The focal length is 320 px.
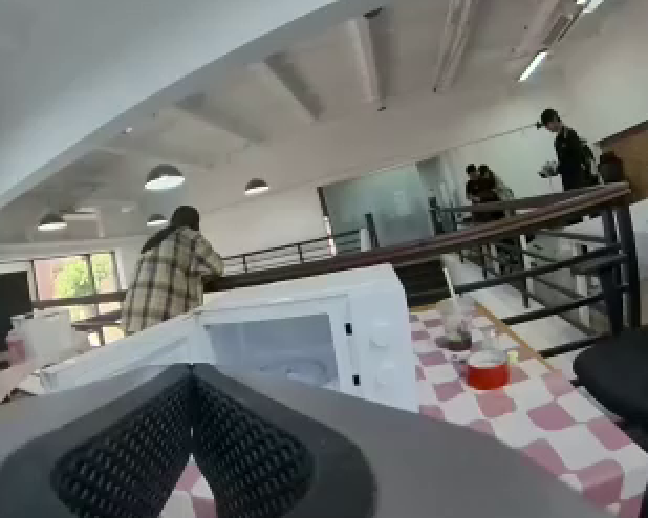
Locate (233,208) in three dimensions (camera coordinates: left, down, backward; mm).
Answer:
(2007, -1131, -7049)

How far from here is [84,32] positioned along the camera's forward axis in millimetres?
1778

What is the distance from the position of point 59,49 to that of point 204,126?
3.64 metres

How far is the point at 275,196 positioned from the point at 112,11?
17.537 feet

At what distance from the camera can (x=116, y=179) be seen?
5537mm

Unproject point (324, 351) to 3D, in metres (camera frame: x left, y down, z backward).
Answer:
(-0.007, 0.269, -0.968)

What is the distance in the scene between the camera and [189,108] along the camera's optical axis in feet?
15.46

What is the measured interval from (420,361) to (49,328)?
1.88m

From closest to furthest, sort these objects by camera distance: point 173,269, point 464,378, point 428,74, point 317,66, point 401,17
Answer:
point 464,378 < point 173,269 < point 401,17 < point 317,66 < point 428,74

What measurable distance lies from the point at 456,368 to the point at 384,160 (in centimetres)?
628.4

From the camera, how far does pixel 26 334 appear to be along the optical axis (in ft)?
4.22

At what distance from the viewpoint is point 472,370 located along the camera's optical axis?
787 mm

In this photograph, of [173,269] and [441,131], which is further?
[441,131]

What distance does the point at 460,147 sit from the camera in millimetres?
6441

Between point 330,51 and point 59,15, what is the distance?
4.10 meters

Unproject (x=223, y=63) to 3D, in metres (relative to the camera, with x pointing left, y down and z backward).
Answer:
(0.548, -1.209, -1.678)

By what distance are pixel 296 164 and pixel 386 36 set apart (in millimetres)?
3257

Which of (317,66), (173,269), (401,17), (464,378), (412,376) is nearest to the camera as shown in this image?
(412,376)

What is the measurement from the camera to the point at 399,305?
0.67 meters

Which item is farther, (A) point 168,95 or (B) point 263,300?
(A) point 168,95

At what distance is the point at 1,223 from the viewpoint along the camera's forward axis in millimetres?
3727

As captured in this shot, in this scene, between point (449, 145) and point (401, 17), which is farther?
point (449, 145)

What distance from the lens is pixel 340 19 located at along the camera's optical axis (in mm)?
1619
